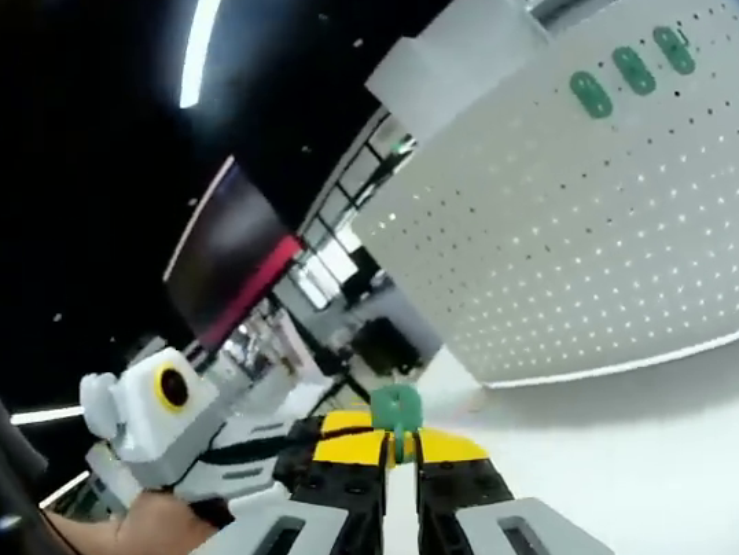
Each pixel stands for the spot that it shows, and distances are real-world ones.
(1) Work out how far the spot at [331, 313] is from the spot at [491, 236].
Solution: Approx. 509.5 centimeters
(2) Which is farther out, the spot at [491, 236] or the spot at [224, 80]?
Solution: The spot at [224, 80]
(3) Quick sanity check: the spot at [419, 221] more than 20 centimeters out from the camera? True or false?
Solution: True
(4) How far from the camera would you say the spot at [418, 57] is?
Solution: Approx. 219.3 centimeters
